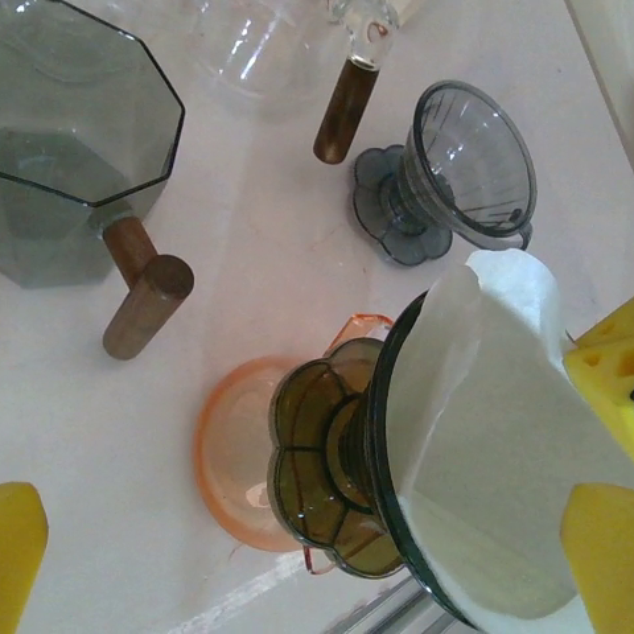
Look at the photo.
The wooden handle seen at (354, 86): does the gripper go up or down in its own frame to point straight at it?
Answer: up
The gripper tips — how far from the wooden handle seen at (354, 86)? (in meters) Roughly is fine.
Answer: 0.26 m
